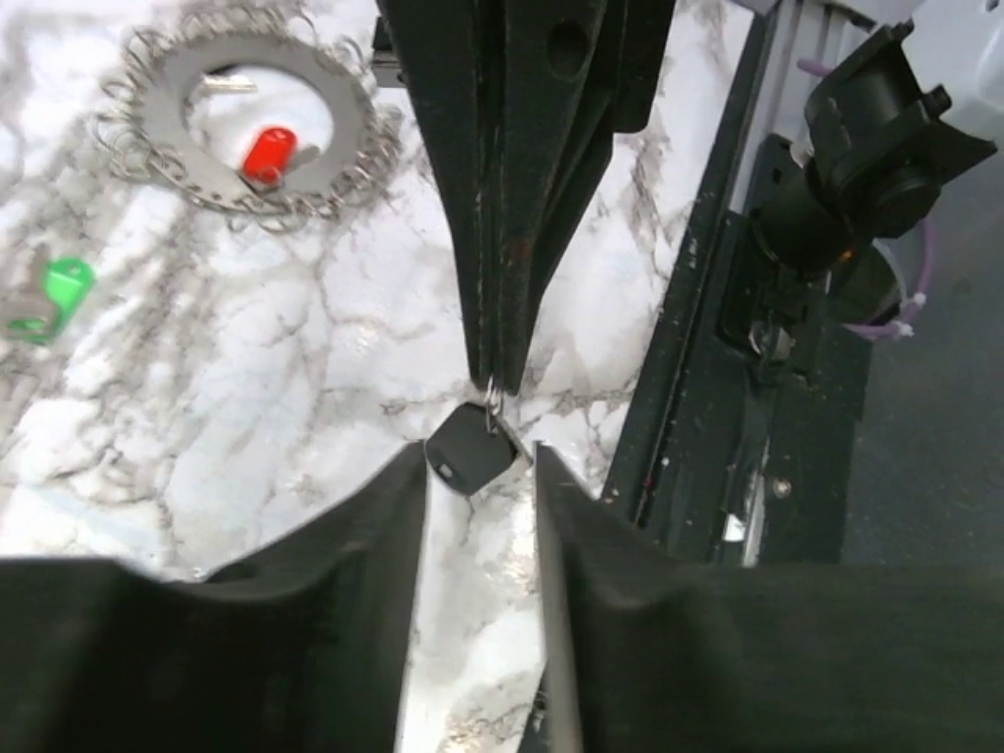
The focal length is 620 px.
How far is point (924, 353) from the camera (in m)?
0.44
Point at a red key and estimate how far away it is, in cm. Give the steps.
Position in the image: (267, 152)
Endpoints: (249, 146), (287, 165)
Size in pixels = √((287 − 249)² + (165 − 146)²) = 42 px
Actual size ≈ 2.4 cm
Distance = focal length × actual size / size in pixels = 620 × 2.4 / 42 = 35.4 cm
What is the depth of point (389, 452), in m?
0.32
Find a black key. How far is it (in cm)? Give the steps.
Position in the image: (471, 449)
Endpoints: (446, 420), (493, 479)
Size in pixels = √((493 − 446)² + (479 − 420)²) = 75 px
Actual size ≈ 2.0 cm
Distance = focal length × actual size / size in pixels = 620 × 2.0 / 75 = 16.5 cm
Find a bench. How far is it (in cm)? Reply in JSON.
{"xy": [314, 361], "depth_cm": 32.7}
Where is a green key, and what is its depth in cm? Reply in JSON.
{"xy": [60, 295], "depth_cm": 30.4}
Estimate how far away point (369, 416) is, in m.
0.32
